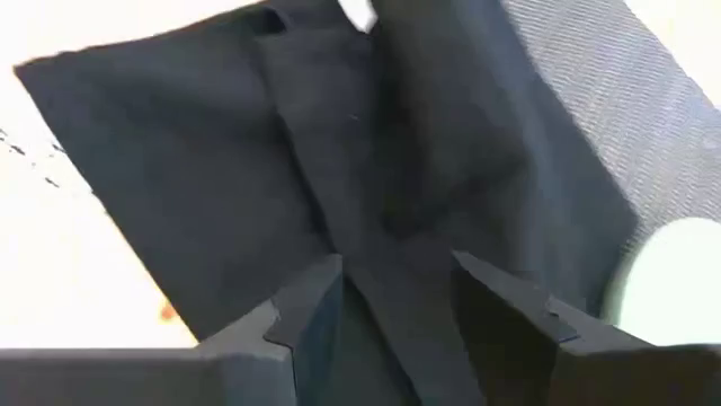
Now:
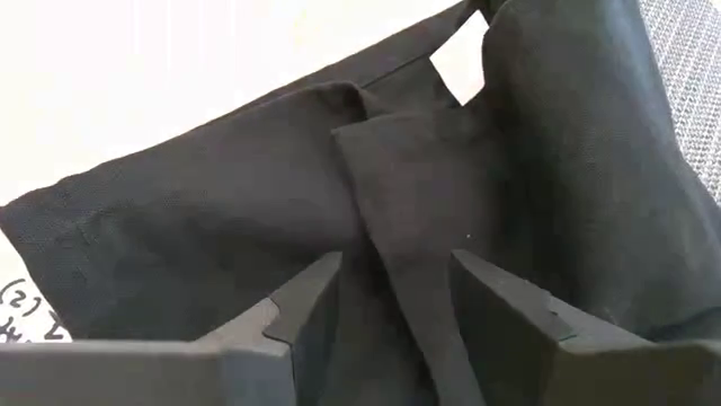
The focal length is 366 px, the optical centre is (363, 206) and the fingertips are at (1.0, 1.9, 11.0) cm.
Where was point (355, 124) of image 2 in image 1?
[272, 36]
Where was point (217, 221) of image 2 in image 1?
[174, 98]
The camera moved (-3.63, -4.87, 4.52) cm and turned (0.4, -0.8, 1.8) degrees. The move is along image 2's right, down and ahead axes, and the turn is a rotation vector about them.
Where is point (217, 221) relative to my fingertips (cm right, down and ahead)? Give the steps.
Match in image 1: (174, 98)
Lens distortion: small
Corrected for the turn = (174, 98) rotated by (-0.4, 0.8, -1.8) degrees = (178, 107)
Disparity in y = 107 − 221 = -114 px
Pixels from centre = 107 − 206 = -99 px
Depth = (focal length × move down − pixels from centre × move ahead) ÷ disparity = (366 × (-4.87) − (-99) × 4.52) ÷ (-114) = (-1782.42 − (-447.48)) ÷ (-114) = -1334.94 ÷ (-114) = 11.7 cm
Right of the camera = (x − centre x) × depth ÷ focal length = (217 − 363) × 11.7 ÷ 366 = -4.7 cm
Down from the camera = (y − centre y) × depth ÷ focal length = (221 − 206) × 11.7 ÷ 366 = 0.5 cm
From the fingertips = (right, down, depth) − fingertips = (-4.7, 0.5, 11.7) − (1.0, 1.9, 11.0) = (-5.7, -1.4, 0.7) cm
Would the fingertips close on that exact spot? no
